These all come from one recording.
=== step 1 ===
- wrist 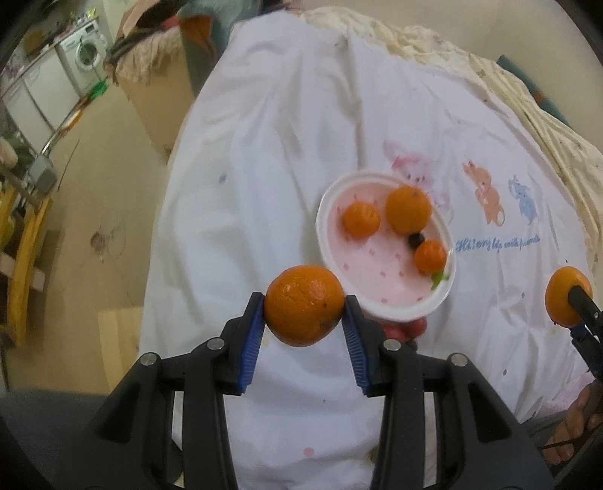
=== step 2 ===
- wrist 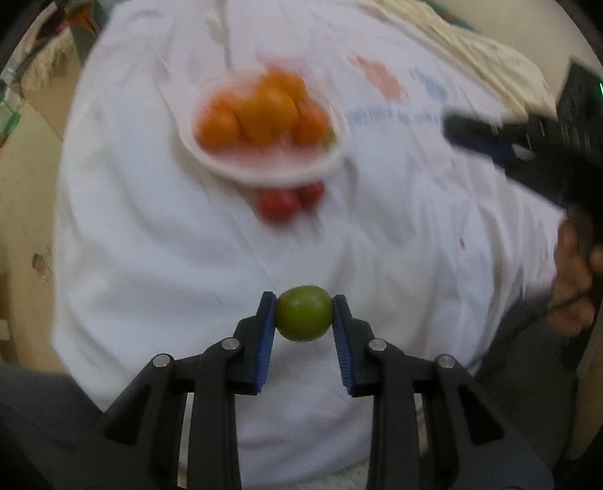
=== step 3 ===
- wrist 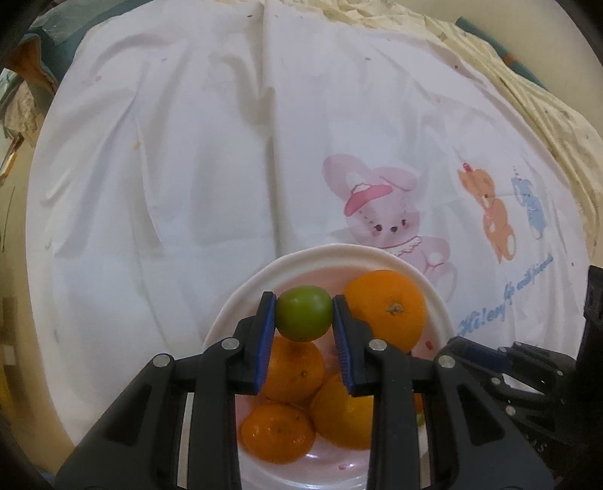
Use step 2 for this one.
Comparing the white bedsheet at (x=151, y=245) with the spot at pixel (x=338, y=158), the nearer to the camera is the white bedsheet at (x=151, y=245).
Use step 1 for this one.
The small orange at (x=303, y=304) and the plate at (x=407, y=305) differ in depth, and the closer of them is the small orange.
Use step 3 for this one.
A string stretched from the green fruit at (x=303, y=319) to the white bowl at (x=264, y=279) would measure 1.7 in.
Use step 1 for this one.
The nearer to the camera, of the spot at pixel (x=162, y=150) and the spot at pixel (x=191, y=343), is the spot at pixel (x=191, y=343).
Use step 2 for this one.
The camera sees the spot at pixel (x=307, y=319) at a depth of 4.1 in.
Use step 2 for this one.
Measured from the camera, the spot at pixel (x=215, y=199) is 8.0 in away.
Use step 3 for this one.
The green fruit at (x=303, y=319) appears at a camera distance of 4.1 in.
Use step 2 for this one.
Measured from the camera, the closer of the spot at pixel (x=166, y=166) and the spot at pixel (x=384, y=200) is the spot at pixel (x=166, y=166).
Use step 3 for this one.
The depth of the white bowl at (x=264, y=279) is 5.5 in.
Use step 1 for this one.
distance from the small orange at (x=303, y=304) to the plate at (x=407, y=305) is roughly 7.3 in
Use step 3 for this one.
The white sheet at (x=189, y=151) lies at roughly 6.6 in from the camera.
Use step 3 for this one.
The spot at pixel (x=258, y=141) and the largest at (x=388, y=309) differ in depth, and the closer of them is the largest at (x=388, y=309).
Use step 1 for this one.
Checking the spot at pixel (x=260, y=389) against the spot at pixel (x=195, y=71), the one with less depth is the spot at pixel (x=260, y=389).
